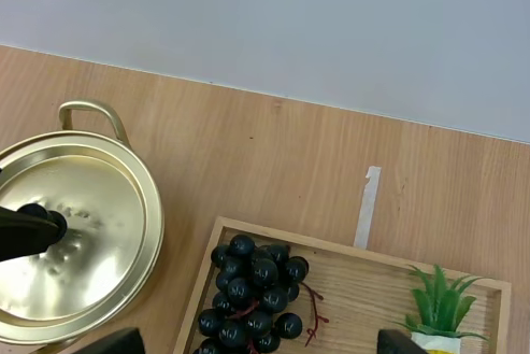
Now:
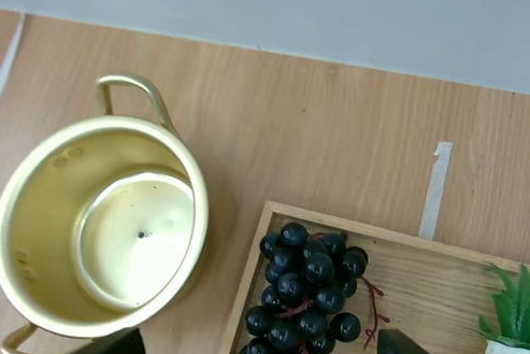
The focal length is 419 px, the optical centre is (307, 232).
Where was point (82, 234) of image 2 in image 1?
hidden
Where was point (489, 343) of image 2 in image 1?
[413, 334]
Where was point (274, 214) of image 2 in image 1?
[224, 228]
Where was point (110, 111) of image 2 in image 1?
[69, 129]
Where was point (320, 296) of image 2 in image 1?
[266, 296]
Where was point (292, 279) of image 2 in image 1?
[241, 282]
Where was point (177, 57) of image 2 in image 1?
[134, 88]
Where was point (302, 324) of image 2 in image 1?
[250, 323]
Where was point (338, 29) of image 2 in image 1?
[281, 68]
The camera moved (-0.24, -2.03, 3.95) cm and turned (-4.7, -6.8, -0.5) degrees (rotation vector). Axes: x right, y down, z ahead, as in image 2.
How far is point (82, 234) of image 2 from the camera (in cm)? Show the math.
In image 1: hidden, so can't triangulate
Depth ≈ 36.8 cm
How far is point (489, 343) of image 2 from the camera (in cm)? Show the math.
In image 1: (413, 334)
Lens distortion: small
With the camera's turn undone = (413, 334) rotated by (4.7, 6.8, 0.5) degrees = (465, 302)
Disparity in y = 302 − 343 = -41 px
Pixels from centre = 302 − 232 = 70 px
Depth = (focal length × move down − pixels from centre × move ahead) ÷ disparity = (419 × (-2.03) − 70 × 3.95) ÷ (-41) = (-850.57 − 276.5) ÷ (-41) = -1127.07 ÷ (-41) = 27.5 cm
